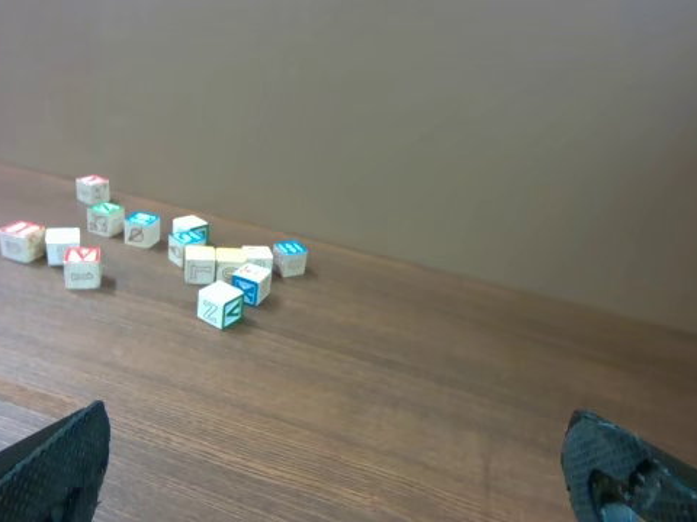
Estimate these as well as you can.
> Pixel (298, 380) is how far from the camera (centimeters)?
around 38.9 centimeters
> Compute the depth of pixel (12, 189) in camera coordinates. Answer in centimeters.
around 62.0 centimeters
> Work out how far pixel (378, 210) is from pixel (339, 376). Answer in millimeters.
around 281 millimeters
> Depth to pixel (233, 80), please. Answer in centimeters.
around 59.0 centimeters
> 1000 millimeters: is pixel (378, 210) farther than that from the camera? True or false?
false
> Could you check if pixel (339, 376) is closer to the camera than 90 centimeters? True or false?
true
